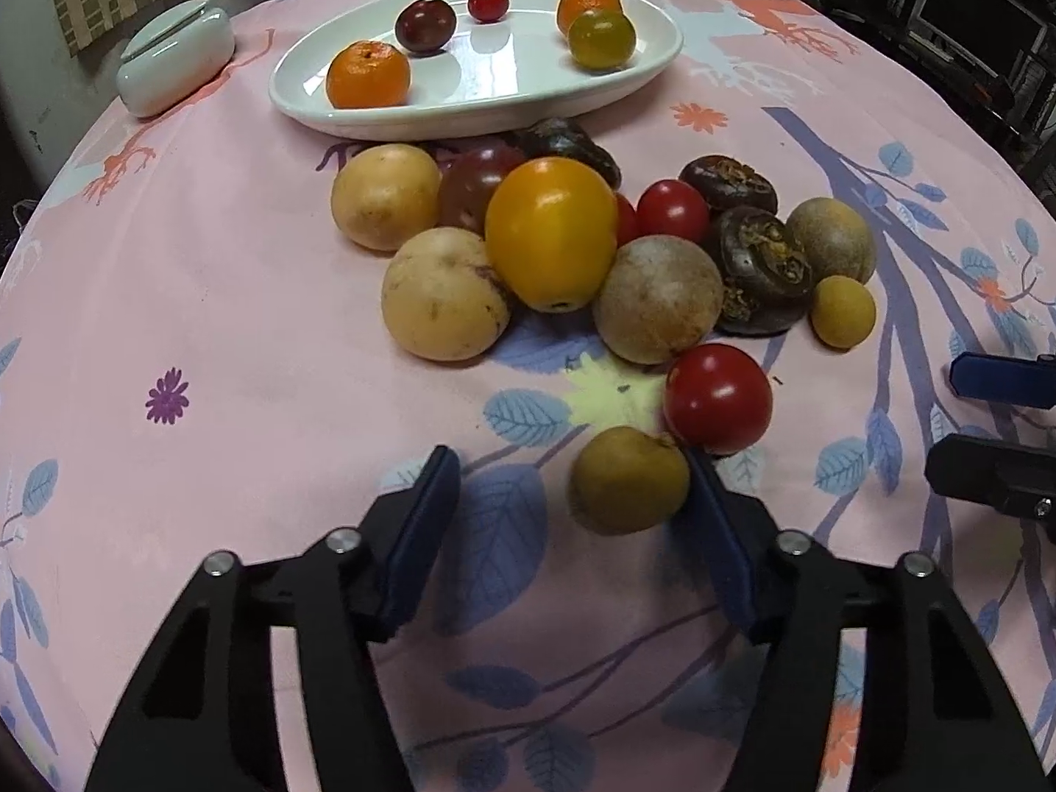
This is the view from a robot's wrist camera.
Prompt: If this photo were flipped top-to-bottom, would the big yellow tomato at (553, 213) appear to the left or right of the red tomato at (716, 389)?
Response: Left

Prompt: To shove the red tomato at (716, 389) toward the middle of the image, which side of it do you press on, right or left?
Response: Right

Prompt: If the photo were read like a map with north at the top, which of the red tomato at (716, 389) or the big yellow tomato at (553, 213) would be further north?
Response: The big yellow tomato

